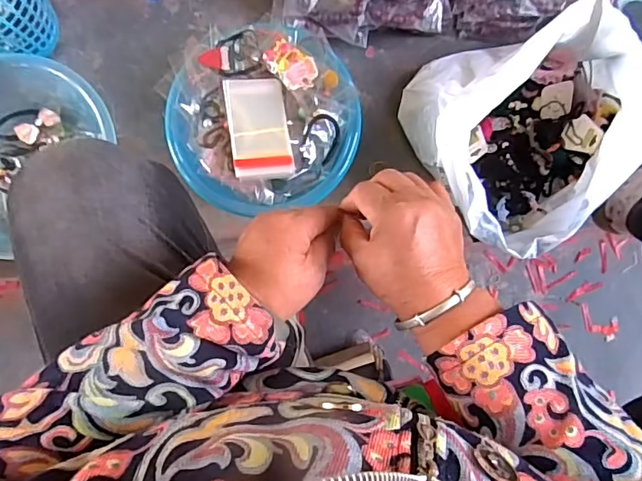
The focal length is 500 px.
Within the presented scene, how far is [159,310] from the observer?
1.080 ft

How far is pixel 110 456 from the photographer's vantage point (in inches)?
9.04

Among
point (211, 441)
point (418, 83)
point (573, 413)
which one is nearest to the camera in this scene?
point (211, 441)

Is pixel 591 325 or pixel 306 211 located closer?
pixel 306 211

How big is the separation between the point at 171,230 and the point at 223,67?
23.6 centimetres

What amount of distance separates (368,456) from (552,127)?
0.56m

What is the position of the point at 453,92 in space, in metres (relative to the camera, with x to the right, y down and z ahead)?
(0.161, -0.173, 0.608)

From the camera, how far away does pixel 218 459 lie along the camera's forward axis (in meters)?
0.21

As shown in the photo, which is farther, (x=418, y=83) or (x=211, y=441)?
(x=418, y=83)

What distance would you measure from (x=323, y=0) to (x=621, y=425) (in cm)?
57.8

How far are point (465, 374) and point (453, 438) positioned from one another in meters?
0.09

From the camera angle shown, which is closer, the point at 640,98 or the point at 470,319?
the point at 470,319

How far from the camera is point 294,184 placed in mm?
613

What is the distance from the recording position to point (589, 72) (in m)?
0.62

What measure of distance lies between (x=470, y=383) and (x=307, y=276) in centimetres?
13.2

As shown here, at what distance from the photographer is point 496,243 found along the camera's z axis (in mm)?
554

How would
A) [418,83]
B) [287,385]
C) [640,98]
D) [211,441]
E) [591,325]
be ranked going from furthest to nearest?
1. [591,325]
2. [418,83]
3. [640,98]
4. [287,385]
5. [211,441]

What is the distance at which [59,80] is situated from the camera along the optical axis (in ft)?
2.25

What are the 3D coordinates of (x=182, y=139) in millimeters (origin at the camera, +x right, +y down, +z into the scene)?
(-160, -114, 623)

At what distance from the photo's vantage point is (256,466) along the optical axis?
0.679 feet

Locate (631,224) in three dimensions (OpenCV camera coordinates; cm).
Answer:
(37.4, -1.7, 57.3)

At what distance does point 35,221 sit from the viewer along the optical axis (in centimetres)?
43.2

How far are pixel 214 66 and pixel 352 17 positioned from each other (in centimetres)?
18.6
